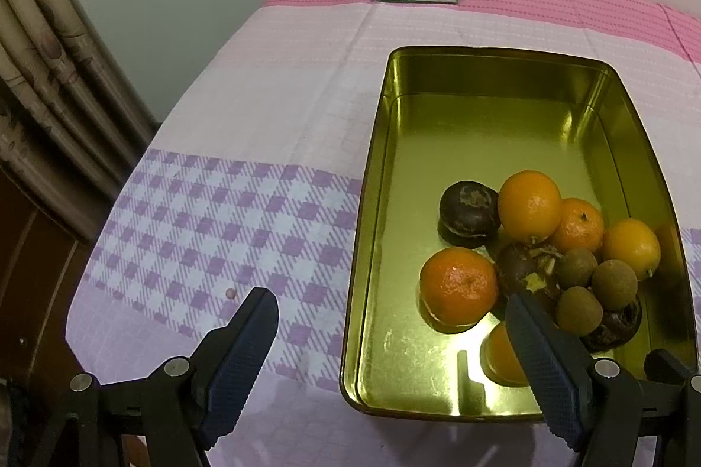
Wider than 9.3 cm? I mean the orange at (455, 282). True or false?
false
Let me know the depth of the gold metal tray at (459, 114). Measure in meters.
around 0.272 m
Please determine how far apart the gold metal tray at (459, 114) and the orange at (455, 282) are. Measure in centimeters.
around 14.7 cm
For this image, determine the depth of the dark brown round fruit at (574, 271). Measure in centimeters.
around 16.5 cm
